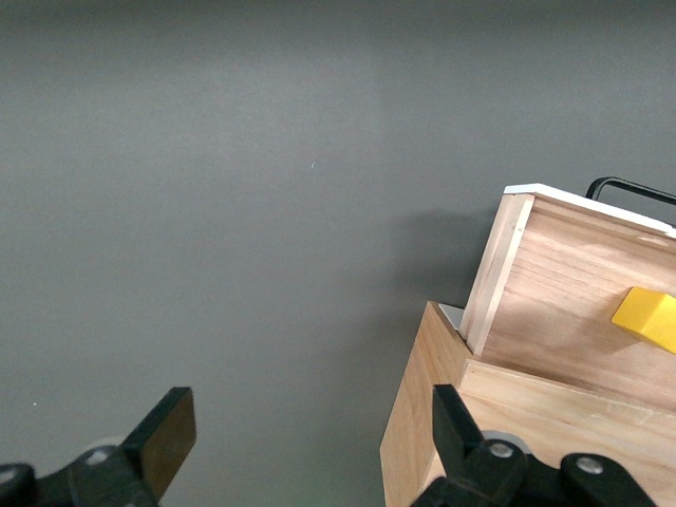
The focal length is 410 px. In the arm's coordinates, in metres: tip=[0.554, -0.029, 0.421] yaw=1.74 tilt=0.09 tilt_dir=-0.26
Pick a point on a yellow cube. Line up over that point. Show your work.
Yellow cube: at (646, 314)
Spot straight below the gripper: (344, 251)
Offset right in the image: about 0.322 m
Offset up in the image: about -0.047 m
Image right, in the arm's axes = (cos(yaw), sin(yaw)) = (cos(1.74), sin(1.74)) = (-0.168, 0.986)
Image up, in the arm's axes = (-sin(yaw), cos(yaw)) = (-0.986, -0.168)
Move = offset right * image right + offset up * image up = 0.322 * (-0.168, 0.986) + (-0.047) * (-0.986, -0.168) = (-0.008, 0.325) m
Target = tip + move = (0.554, -0.029) + (-0.008, 0.325) = (0.546, 0.296) m
Distance to move = sqrt((-0.008)^2 + 0.325^2) = 0.325 m
Lined up already (within 0.02 m)? 0.325 >= 0.02, so no
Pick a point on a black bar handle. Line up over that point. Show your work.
Black bar handle: at (639, 189)
Spot straight below the gripper: (344, 251)
Offset right in the image: about 0.318 m
Offset up in the image: about 0.083 m
Image right, in the arm's axes = (cos(yaw), sin(yaw)) = (cos(1.74), sin(1.74)) = (-0.168, 0.986)
Image up, in the arm's axes = (-sin(yaw), cos(yaw)) = (-0.986, -0.168)
Move = offset right * image right + offset up * image up = 0.318 * (-0.168, 0.986) + 0.083 * (-0.986, -0.168) = (-0.135, 0.300) m
Target = tip + move = (0.554, -0.029) + (-0.135, 0.300) = (0.419, 0.271) m
Distance to move = sqrt((-0.135)^2 + 0.300^2) = 0.329 m
Lined up already (within 0.02 m)? 0.329 >= 0.02, so no
